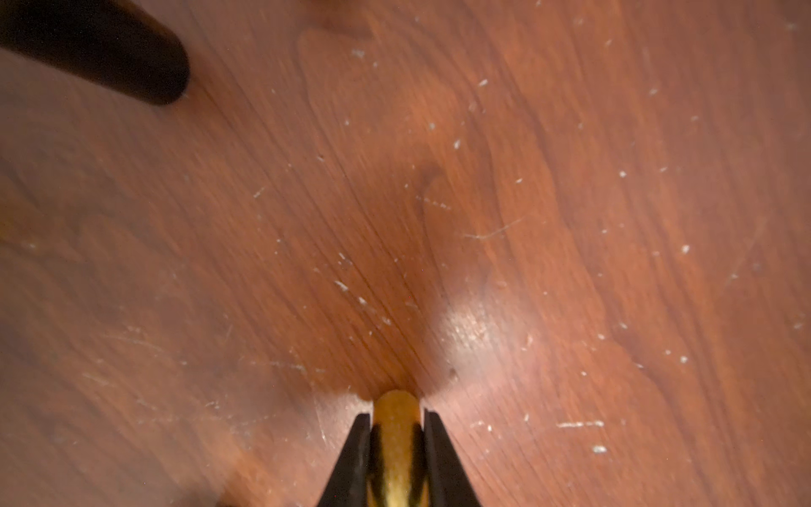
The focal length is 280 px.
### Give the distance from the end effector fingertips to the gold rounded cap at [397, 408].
Roughly 0.7cm.

